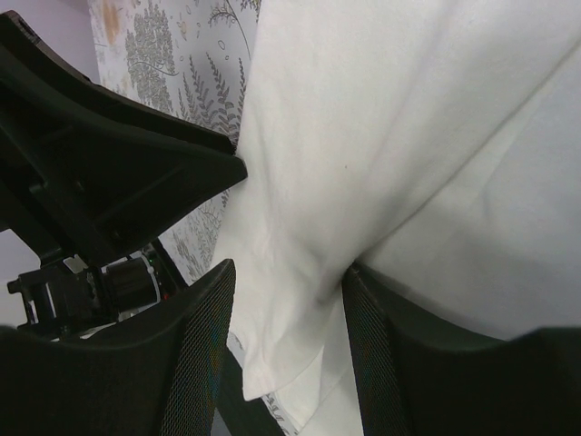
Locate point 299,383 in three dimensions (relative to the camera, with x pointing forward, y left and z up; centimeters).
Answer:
(21.4, -0.5, -9.7)

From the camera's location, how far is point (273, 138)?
0.538 ft

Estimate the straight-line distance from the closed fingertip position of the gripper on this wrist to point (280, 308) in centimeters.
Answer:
5.6

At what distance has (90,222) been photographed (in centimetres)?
15.4

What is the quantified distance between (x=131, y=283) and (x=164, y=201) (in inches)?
11.06

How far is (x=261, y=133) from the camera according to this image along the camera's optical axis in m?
0.170

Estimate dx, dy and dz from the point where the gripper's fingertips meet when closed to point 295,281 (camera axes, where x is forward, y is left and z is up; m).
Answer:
(0.031, -0.004, -0.011)

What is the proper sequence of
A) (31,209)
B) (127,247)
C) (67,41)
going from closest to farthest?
1. (31,209)
2. (127,247)
3. (67,41)

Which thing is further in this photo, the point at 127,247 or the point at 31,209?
the point at 127,247

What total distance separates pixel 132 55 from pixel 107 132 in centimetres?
26.7

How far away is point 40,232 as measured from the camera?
0.484 feet

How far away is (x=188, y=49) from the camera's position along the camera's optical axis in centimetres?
24.2

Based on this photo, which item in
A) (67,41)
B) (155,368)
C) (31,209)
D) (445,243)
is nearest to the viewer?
(155,368)

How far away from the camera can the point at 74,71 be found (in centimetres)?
17.2

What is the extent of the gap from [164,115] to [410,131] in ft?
0.455

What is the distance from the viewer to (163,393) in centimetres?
6.7

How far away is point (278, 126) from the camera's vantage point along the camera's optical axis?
159 mm

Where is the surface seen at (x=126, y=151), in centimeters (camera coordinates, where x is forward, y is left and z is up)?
(15.5, 7.2, 3.1)

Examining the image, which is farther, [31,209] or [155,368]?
[31,209]

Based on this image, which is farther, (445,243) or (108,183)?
(108,183)

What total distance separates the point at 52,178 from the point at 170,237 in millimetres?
262

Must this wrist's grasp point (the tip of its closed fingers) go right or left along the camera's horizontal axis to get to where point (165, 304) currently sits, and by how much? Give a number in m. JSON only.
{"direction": "left", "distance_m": 0.033}

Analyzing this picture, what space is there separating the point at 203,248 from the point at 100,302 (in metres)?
0.171

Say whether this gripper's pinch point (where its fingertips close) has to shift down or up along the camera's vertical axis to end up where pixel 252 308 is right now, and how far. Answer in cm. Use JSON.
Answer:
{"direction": "down", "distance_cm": 3.8}

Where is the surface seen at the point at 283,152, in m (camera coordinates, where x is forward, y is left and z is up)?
(0.161, 0.003, 0.031)

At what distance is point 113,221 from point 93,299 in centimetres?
26.4

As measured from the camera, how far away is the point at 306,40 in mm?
137
